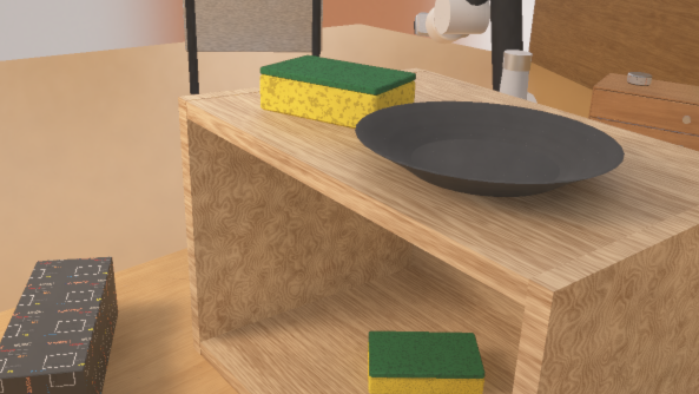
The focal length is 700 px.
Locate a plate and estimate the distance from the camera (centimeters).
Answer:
[488, 146], 53.5 centimeters

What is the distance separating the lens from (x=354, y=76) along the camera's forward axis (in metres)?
0.592

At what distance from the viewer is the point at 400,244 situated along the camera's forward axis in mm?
867

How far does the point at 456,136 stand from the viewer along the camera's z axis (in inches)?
21.76

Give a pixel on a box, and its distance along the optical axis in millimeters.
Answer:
(53, 355), 614 millimeters

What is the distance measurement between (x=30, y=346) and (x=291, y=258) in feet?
0.854

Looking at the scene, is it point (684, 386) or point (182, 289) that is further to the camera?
point (182, 289)

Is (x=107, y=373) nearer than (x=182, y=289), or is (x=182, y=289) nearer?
(x=107, y=373)

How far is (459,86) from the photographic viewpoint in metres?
0.734

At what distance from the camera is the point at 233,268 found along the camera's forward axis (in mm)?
727

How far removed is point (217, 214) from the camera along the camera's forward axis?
0.694 meters

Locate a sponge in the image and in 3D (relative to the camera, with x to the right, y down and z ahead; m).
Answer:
(424, 363), at (0.071, 0.157, 0.659)

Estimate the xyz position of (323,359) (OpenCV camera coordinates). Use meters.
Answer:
(-0.025, 0.162, 0.707)

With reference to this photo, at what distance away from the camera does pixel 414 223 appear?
0.415 metres

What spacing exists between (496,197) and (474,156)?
0.229ft

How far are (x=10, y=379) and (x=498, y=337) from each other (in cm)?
45.8

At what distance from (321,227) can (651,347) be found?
1.362ft

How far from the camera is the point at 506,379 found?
68.0cm

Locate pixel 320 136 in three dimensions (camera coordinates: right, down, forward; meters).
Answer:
(-0.023, -0.048, 0.557)
